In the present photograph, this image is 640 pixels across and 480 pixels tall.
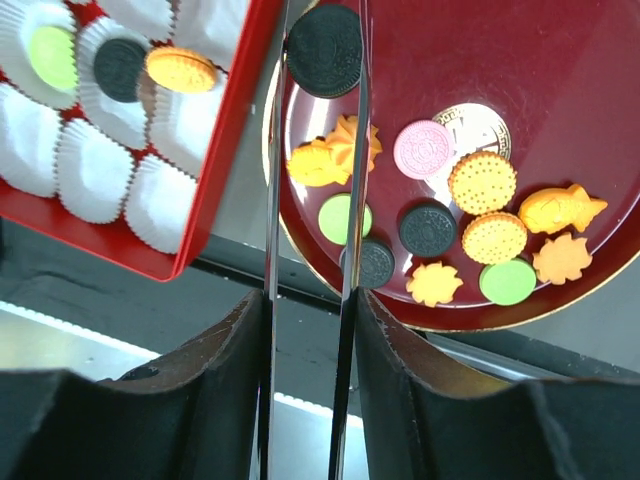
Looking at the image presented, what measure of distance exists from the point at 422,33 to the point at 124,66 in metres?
0.223

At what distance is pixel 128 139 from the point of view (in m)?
0.317

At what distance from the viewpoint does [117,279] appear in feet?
1.280

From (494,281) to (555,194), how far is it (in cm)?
8.5

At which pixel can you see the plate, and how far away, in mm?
[521,60], 274 mm

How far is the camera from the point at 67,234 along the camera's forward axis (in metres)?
0.315

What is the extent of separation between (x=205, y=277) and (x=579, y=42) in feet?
1.160

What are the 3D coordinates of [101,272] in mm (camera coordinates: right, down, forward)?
(-219, 29, 389)

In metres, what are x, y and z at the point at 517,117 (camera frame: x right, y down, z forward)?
(0.146, -0.093, 0.288)

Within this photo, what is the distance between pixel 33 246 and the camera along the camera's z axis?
15.28 inches

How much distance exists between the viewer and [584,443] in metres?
0.030

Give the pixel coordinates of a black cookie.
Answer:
(321, 38)

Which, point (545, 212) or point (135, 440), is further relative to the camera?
point (545, 212)

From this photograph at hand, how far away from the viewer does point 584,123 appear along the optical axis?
0.932ft

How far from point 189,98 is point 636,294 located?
16.10 inches

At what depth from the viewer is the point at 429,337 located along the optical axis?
38.6 cm

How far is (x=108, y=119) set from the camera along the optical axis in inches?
12.31

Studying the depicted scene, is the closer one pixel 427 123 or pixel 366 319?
pixel 366 319

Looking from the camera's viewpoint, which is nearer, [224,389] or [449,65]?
[224,389]
